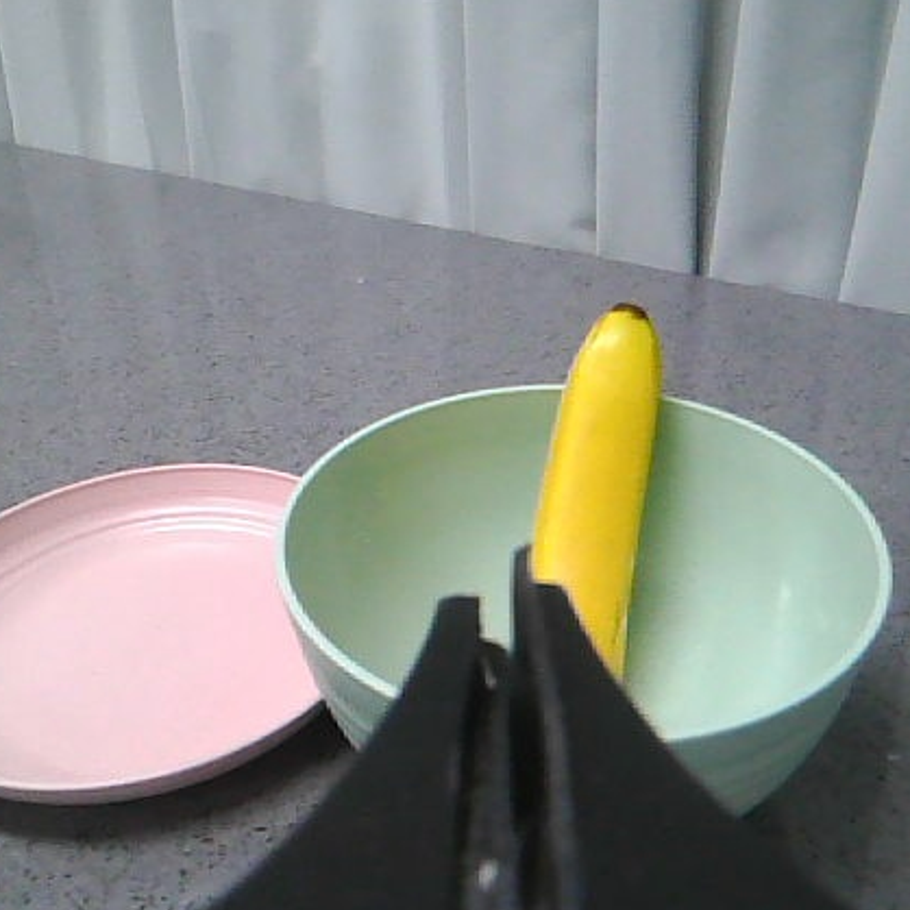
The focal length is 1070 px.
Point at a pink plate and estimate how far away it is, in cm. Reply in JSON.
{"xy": [92, 649], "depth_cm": 43.9}
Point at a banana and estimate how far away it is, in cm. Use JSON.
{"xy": [606, 425], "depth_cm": 39.6}
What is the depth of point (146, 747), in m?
0.393
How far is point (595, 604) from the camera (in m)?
0.379
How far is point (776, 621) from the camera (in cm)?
39.6
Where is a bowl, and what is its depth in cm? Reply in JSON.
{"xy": [760, 595], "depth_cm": 40.7}
